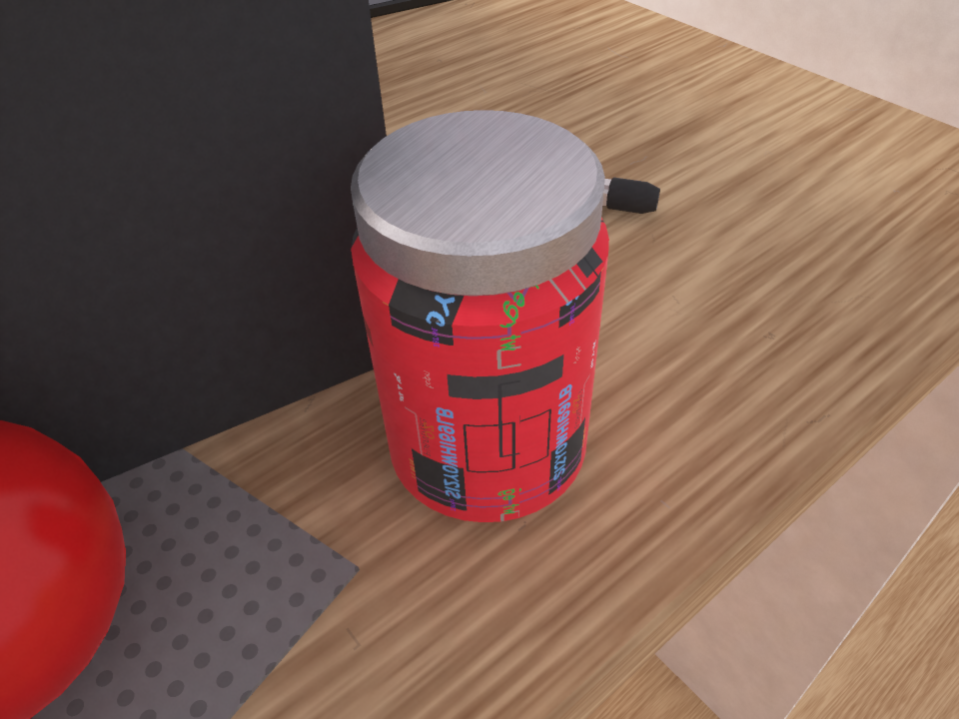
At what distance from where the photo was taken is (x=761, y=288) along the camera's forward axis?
30.9 centimetres

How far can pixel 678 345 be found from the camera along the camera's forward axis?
0.945 ft

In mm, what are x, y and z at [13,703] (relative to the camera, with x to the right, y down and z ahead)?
(-103, 76, 168)

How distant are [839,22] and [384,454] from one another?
42.2cm

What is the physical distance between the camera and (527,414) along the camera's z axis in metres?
0.197

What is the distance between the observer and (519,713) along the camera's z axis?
19.7cm

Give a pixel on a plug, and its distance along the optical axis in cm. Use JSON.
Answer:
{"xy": [630, 196], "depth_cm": 33.8}

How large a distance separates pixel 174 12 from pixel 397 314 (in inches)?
3.36

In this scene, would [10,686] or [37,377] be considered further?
[37,377]

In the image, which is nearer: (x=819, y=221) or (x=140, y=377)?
(x=140, y=377)

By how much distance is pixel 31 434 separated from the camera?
0.189 m

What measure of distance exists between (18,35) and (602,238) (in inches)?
5.40

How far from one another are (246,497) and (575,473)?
0.347ft

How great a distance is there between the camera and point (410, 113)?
41.7 cm

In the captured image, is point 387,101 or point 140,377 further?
point 387,101

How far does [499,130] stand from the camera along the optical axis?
0.191 metres

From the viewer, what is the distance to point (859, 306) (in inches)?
11.80

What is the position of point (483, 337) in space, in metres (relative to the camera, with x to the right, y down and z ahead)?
(0.001, -0.005, 0.173)
